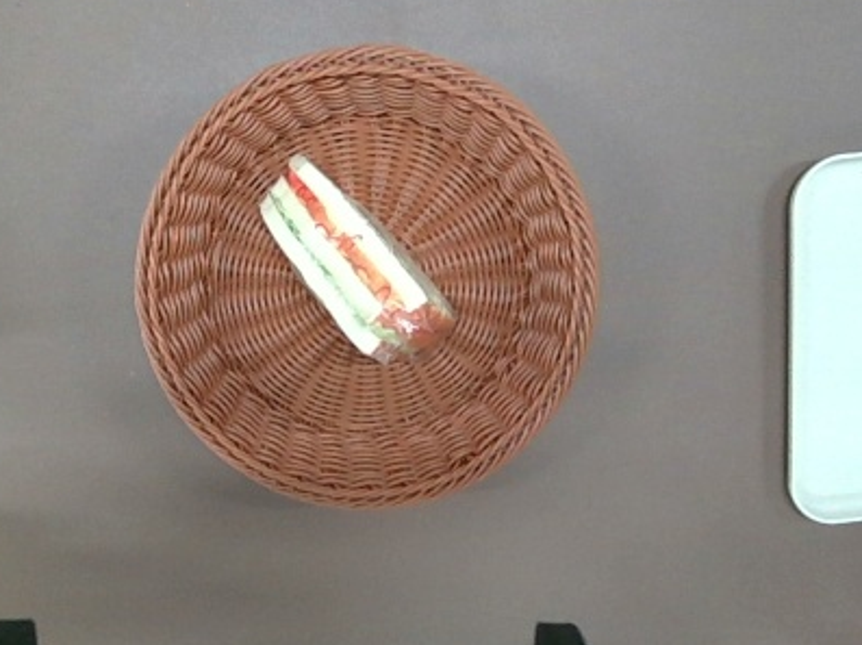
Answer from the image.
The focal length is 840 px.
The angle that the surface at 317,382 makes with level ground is 2 degrees.
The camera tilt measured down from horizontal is 80 degrees.
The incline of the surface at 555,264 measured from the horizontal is 63 degrees.
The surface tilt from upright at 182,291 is 30 degrees.
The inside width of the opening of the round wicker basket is 27 cm.
